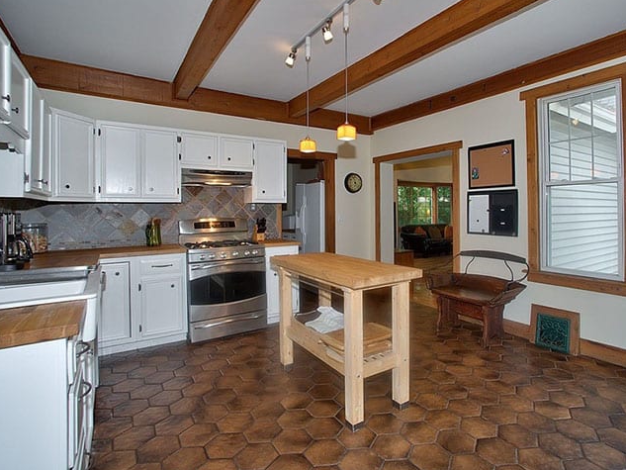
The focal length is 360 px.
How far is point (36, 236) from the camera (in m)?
3.325
